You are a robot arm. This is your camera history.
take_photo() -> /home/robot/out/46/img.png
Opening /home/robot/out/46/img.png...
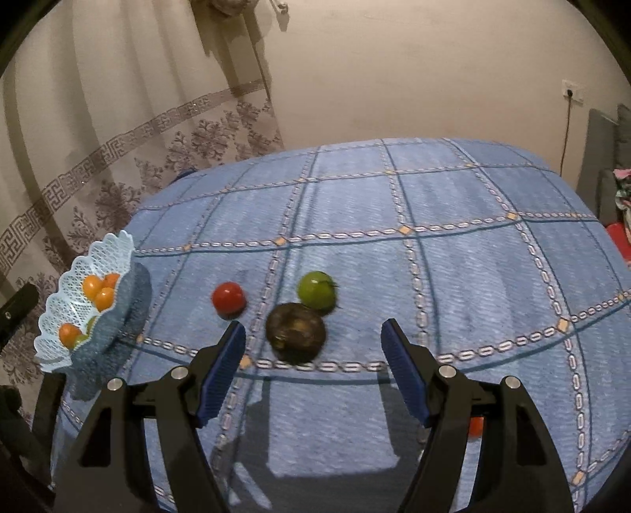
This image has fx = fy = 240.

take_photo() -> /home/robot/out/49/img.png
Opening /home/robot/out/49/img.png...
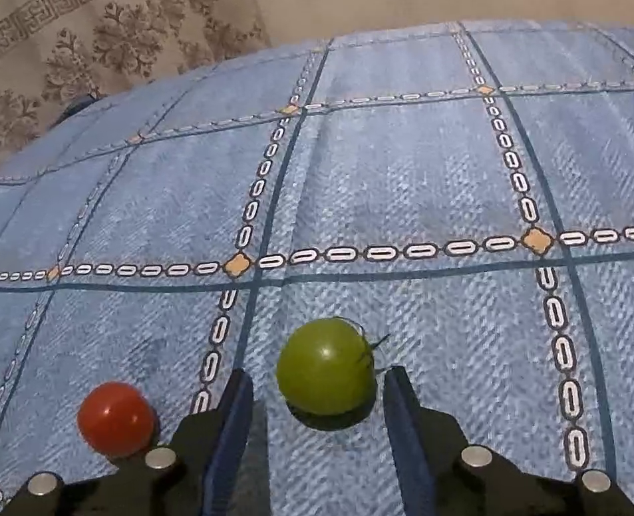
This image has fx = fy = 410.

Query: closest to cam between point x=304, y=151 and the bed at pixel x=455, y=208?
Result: The bed at pixel x=455, y=208.
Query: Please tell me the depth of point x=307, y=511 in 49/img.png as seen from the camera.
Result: About 105 mm.
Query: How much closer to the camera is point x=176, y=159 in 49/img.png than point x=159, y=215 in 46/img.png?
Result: 113 mm.
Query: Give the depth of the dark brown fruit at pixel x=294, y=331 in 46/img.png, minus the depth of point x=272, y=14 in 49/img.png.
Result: -744 mm.
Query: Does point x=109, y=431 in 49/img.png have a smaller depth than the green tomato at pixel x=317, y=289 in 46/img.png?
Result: Yes.
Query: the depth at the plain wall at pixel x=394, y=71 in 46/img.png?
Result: About 712 mm.
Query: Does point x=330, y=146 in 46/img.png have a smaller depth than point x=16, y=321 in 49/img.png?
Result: No.
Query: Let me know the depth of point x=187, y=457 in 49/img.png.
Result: About 76 mm.
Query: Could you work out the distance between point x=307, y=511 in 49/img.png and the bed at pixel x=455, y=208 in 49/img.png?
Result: About 130 mm.
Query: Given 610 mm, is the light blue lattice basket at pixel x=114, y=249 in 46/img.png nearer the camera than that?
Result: Yes.
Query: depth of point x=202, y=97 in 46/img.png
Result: About 538 mm.
